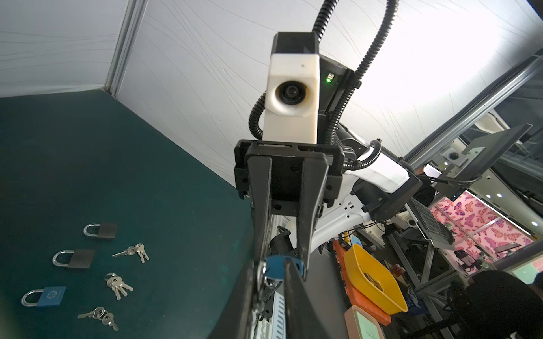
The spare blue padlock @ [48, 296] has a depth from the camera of 0.28 meters.
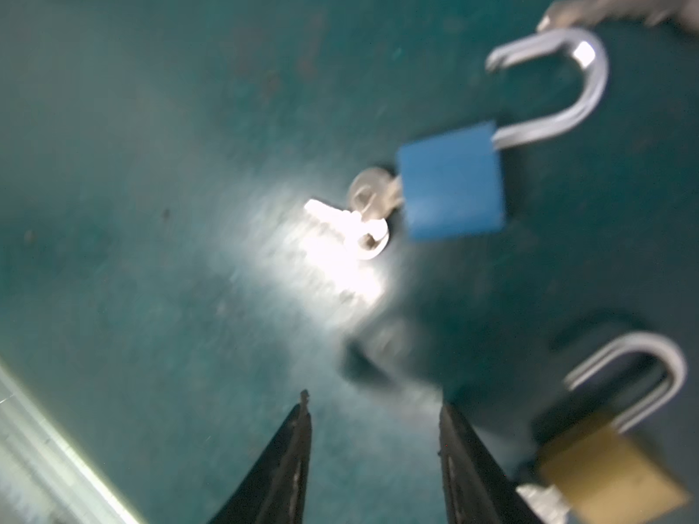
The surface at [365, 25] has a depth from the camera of 0.08 meters.
